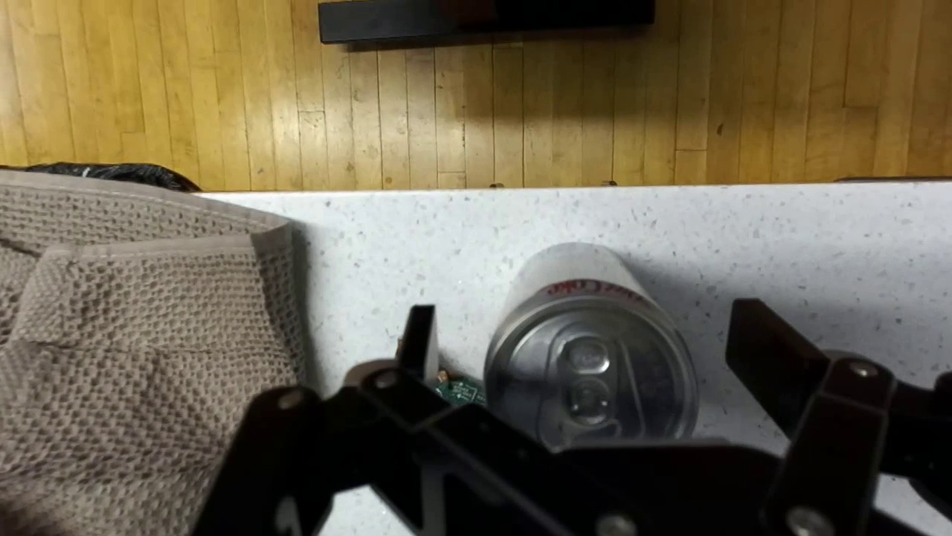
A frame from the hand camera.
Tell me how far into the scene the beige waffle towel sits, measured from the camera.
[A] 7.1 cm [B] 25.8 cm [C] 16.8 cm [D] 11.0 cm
B
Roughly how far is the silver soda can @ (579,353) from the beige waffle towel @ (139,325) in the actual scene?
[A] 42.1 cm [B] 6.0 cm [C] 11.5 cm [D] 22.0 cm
D
